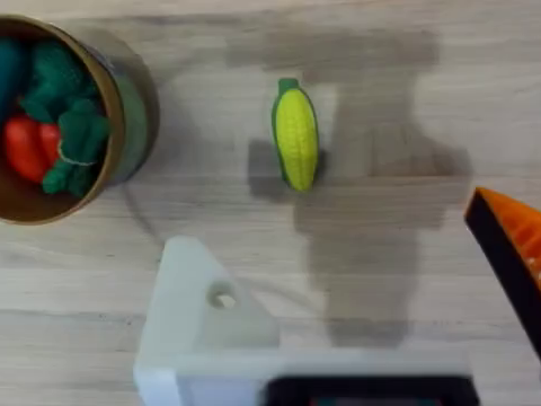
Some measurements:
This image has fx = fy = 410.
**depth of the bucket at pixel (131, 113)
Use a full sentence.**
From where the picture was taken, the bucket at pixel (131, 113) is about 31.8 cm away.

**What's the range from the camera to the yellow vegetable at pixel (295, 134)? Use a full sentence.**
The depth of the yellow vegetable at pixel (295, 134) is 33.0 cm.

**Estimate the distance between the camera and the spot at pixel (493, 299). Use a full sentence.**
The spot at pixel (493, 299) has a depth from the camera of 36.6 cm.

